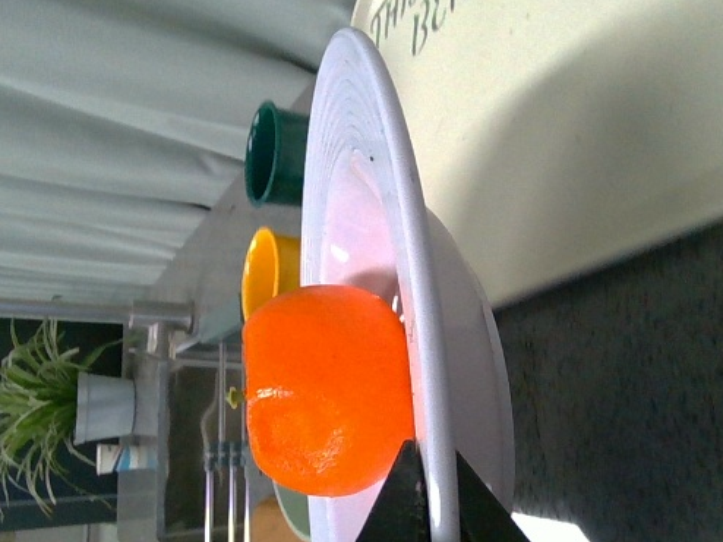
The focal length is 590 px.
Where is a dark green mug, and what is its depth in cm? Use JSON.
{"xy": [277, 144], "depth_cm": 37.6}
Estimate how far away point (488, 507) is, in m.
0.081
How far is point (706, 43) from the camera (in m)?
0.184
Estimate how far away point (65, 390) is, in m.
1.243
